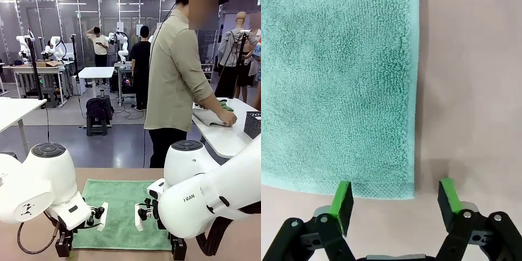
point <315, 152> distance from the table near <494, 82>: 14.5 cm
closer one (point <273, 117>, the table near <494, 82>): the table near <494, 82>
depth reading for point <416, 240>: 17.8 cm
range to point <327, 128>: 14.5 cm
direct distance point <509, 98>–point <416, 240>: 15.7 cm
